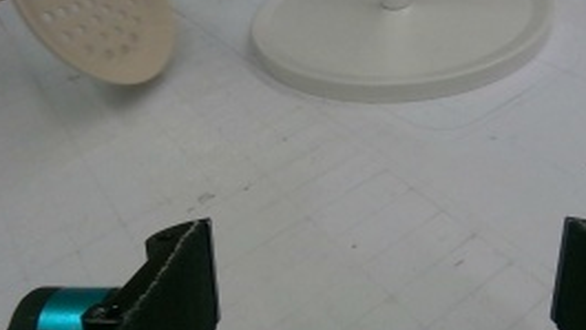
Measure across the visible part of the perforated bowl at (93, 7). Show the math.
Actual span ≈ 9.5 cm
Opposite edges: (27, 24), (173, 24)
Span in the image = 173 - 27 = 146 px
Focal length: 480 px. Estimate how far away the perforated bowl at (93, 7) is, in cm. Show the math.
Distance from the camera = focal length * actual span / span in the image = 480 * 9.5 / 146 = 31.2 cm
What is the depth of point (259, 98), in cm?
29.7
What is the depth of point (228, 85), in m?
0.312
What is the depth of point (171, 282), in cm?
8.2
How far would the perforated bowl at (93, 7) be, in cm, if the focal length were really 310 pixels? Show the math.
Distance from the camera = focal length * actual span / span in the image = 310 * 9.5 / 146 = 20.2 cm
